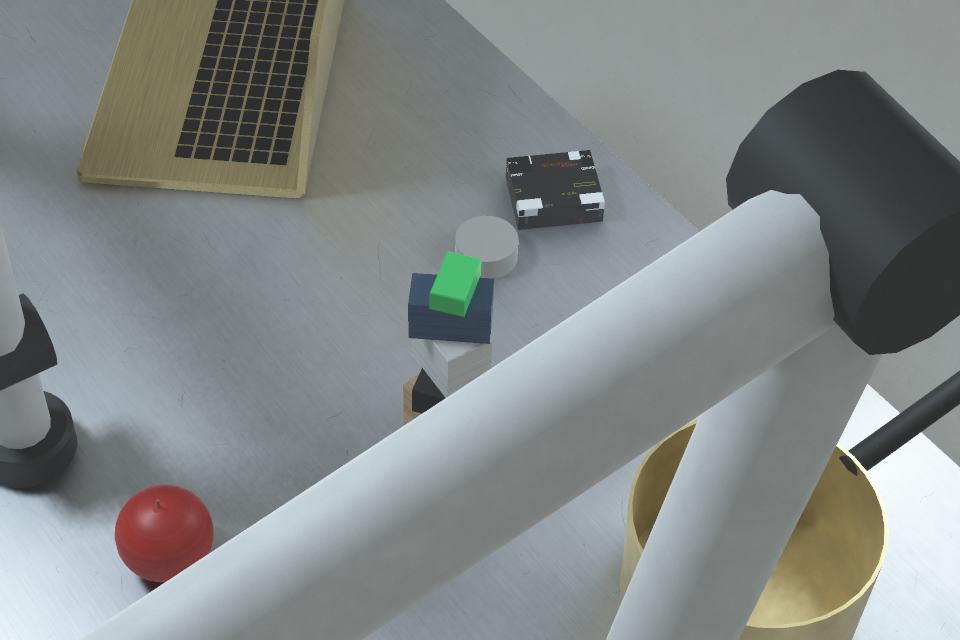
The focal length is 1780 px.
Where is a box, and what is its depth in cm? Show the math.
Position in the image: (554, 189)
Edges: (510, 194), (599, 185)
Size in pixels = sqrt((599 - 510)**2 + (194 - 185)**2) = 89 px
Real size ~ 8.7 cm
Depth = focal length * real size / size in pixels = 1780 * 8.7 / 89 = 174.0 cm
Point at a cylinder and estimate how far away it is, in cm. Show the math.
Position in the image: (489, 244)
Edges: (455, 247), (517, 247)
Size in pixels = 517 - 455 = 62 px
Real size ~ 5.8 cm
Depth = focal length * real size / size in pixels = 1780 * 5.8 / 62 = 166.5 cm
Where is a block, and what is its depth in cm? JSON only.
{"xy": [447, 322], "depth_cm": 143.4}
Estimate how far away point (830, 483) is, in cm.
145.1
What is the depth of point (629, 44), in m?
3.13
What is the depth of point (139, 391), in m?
1.58
